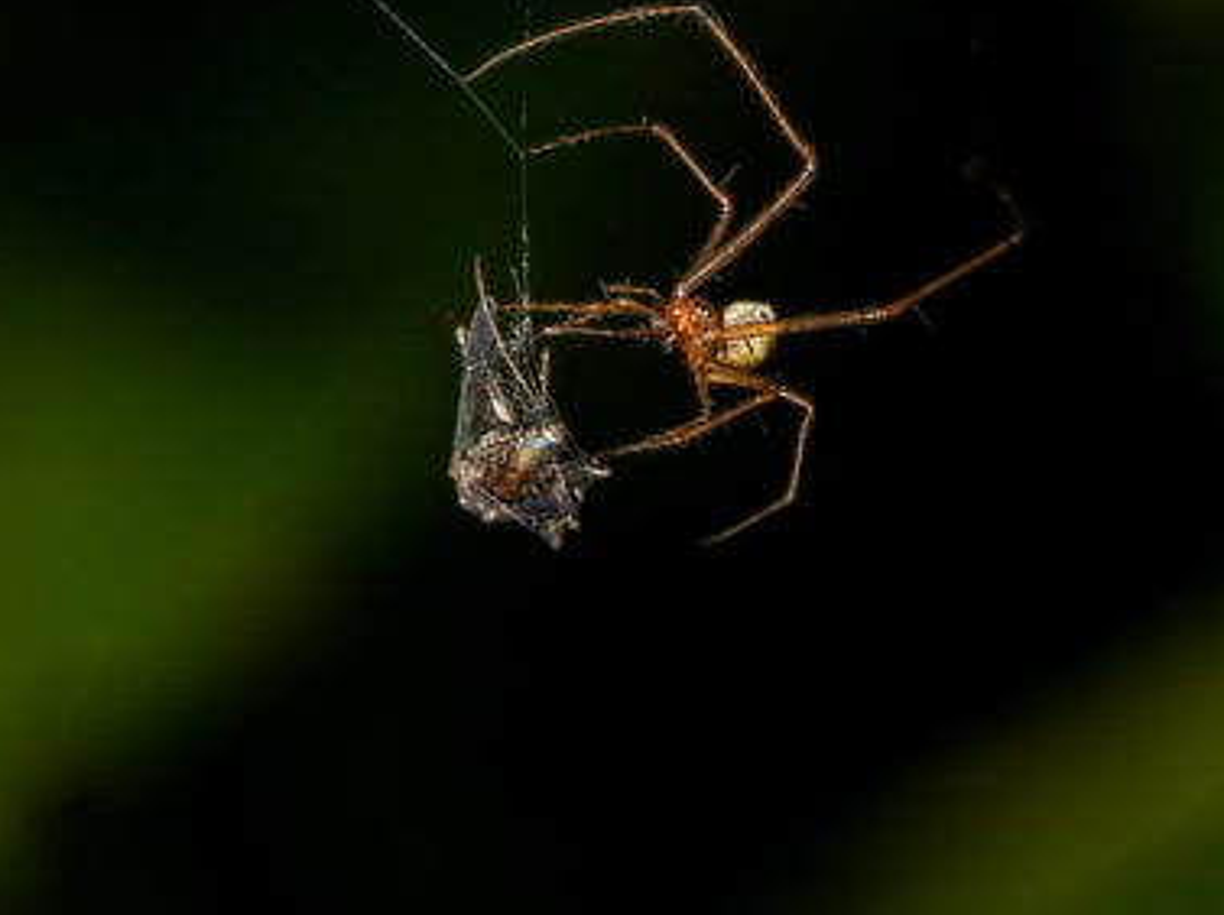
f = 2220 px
- What's the camera depth reading for the silk-wrapped insect at 514,426? Tell me briefly.
- Somewhere near 0.083 m.
- Report the depth value at the long-legged spider at 686,309. Tell me briefly.
- Close to 0.092 m.
- What is the distance between the camera and the surface at 939,462? Tell me briefly.
- Estimated at 0.100 m.
- Estimate how far from the lens the surface at 965,501 is. Tell me briefly.
- Somewhere near 0.100 m.
- Range to the surface at 147,82? Tell me briefly.
- 0.083 m from the camera.
- Guess how far the surface at 1053,504 is from the lens. Tell me briefly.
- Maybe 0.099 m.
- The silk-wrapped insect at 514,426 from the long-legged spider at 686,309, distance? Tell me briefly.
- Just about 0.011 m.
